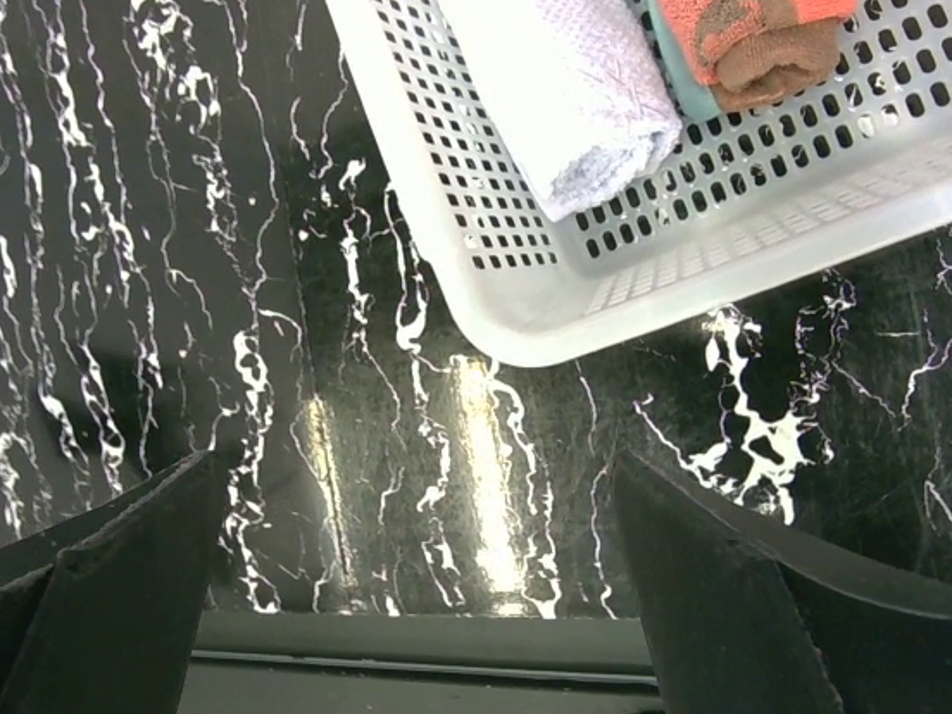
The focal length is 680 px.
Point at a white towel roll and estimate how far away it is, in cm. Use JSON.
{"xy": [556, 69], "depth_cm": 30.5}
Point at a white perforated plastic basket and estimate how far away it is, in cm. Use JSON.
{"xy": [452, 216], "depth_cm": 29.8}
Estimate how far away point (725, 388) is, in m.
0.346
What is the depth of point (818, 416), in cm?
32.9
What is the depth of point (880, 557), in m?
0.323
